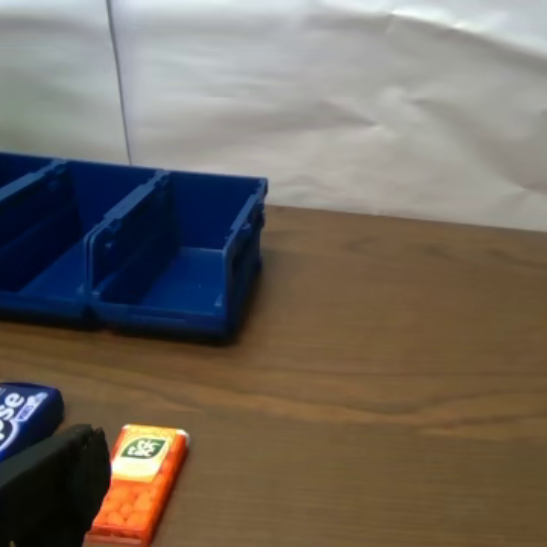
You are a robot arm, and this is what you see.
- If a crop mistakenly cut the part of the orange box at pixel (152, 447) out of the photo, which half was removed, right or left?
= left
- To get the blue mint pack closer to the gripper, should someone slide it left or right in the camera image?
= right
